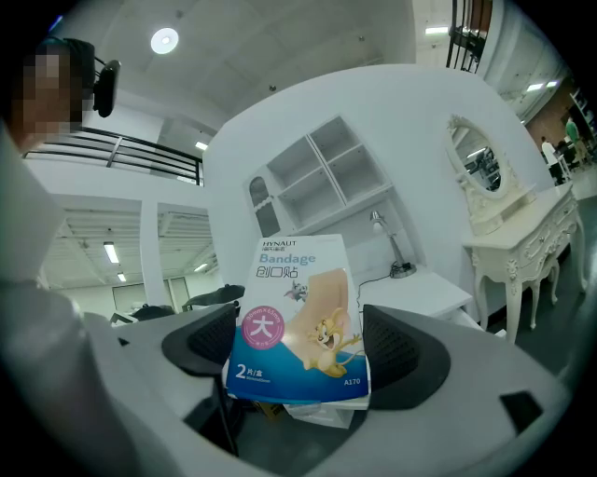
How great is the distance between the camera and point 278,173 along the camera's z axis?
1.157 m

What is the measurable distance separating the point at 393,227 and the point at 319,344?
0.992m

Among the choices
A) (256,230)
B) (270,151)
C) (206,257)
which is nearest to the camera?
(256,230)

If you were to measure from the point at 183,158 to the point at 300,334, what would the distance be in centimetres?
327.4

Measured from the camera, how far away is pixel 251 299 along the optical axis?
9.0cm

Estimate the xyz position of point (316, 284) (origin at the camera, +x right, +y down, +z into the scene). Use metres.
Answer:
(0.013, 0.033, 0.094)

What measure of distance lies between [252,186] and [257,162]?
463mm

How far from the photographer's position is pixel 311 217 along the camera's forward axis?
1111 millimetres

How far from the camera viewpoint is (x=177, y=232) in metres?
2.465

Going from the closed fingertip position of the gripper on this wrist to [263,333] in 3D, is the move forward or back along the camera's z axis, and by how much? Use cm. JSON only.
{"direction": "back", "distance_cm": 3.2}

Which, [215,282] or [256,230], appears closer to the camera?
[256,230]

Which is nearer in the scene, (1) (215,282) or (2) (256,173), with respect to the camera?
(2) (256,173)

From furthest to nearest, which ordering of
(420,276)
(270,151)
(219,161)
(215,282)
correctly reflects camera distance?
1. (215,282)
2. (219,161)
3. (270,151)
4. (420,276)

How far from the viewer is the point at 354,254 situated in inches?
37.68

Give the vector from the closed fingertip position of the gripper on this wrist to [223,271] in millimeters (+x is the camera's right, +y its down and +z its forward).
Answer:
(-987, 402, 1627)

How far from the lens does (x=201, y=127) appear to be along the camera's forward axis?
260.5 cm

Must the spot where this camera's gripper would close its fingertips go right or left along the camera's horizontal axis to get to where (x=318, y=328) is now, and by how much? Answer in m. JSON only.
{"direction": "right", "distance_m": 0.019}

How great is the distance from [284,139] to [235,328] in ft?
4.967

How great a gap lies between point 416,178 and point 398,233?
374 mm

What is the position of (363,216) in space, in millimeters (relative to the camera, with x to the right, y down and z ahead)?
(458, -148, 927)

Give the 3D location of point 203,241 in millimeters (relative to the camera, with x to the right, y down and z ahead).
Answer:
(-2547, 111, 3418)

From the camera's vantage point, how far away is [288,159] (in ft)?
3.486

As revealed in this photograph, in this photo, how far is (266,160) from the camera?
1.315m

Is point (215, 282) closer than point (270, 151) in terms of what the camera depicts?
No

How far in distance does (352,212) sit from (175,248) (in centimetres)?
421.5

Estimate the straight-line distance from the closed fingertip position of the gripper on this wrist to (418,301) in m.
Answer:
0.562

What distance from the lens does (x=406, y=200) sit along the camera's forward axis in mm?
605
